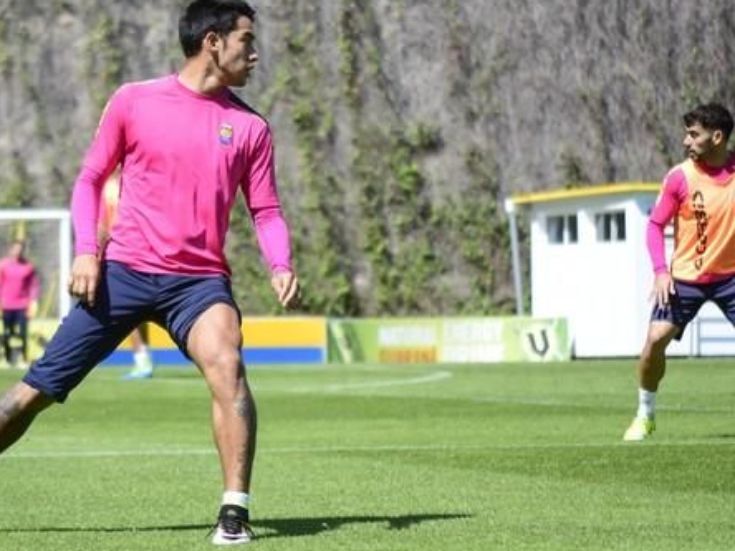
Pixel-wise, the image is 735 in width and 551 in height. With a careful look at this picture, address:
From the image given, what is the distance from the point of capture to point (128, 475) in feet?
40.8

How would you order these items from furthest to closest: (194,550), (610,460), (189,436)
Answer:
(189,436) > (610,460) > (194,550)

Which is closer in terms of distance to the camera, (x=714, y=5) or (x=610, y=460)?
(x=610, y=460)

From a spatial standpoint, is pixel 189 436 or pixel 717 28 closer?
pixel 189 436

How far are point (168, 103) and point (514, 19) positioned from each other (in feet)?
136

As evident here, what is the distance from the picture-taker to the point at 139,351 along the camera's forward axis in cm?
2905

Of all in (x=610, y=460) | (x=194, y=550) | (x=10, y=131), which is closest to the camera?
(x=194, y=550)

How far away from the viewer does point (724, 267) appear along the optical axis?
1498 centimetres

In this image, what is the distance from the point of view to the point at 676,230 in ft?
49.7

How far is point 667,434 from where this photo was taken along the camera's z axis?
15575 mm

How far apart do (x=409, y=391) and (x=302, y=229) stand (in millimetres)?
23900

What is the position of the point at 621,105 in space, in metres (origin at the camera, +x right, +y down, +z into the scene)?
(5.59, -3.75, 50.17)

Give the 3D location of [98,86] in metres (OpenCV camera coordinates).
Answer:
(-5.77, -4.05, 48.71)

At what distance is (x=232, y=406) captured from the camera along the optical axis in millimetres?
9029

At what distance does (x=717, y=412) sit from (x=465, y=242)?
3026cm

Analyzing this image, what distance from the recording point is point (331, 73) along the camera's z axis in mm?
49411

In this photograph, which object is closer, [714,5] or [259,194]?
[259,194]

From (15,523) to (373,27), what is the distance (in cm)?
4067

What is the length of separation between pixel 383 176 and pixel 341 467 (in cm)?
3630

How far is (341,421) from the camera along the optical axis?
18.6 metres

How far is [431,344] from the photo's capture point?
125 ft

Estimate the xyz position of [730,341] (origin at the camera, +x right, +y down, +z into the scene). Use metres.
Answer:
(6.22, 1.13, 39.07)

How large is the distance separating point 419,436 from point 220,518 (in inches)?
297
